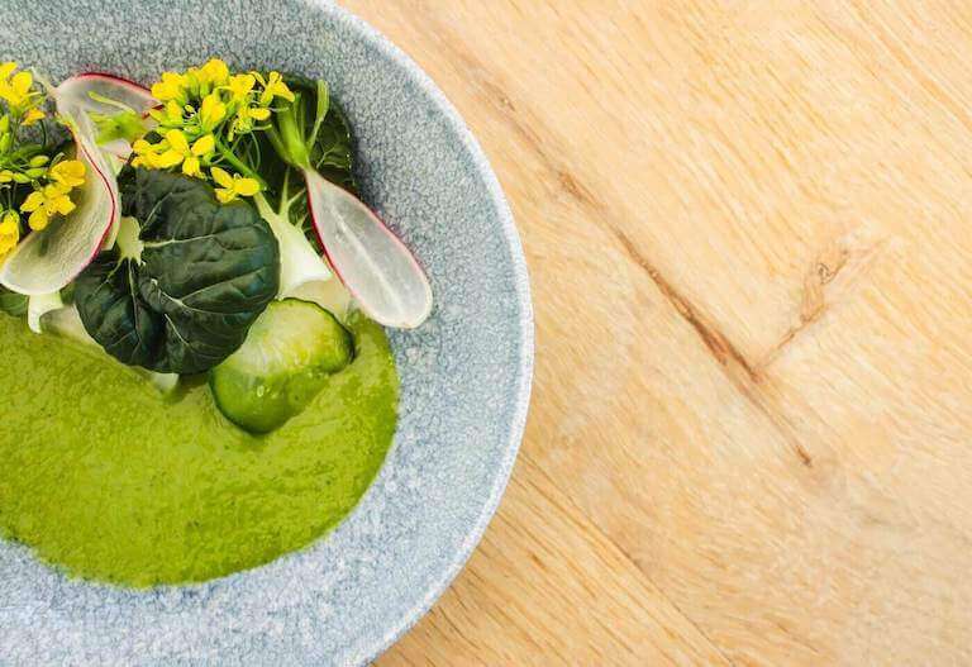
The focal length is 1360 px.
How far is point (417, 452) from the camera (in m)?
0.365
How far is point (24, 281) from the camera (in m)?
0.343
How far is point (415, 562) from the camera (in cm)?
35.3
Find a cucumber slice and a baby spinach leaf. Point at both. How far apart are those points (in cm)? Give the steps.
Cucumber slice: pixel (280, 365), depth ~ 36.2 cm
Baby spinach leaf: pixel (179, 276), depth ~ 33.2 cm
Gap in the image plane ~ 3.0 cm
Depth gap = 36.2 - 33.2 = 3.0 cm
Total distance = sqrt(gap in the image plane**2 + depth gap**2) = sqrt(3.0**2 + 3.0**2) = 4.2 cm
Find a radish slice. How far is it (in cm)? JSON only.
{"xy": [368, 256], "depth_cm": 35.9}
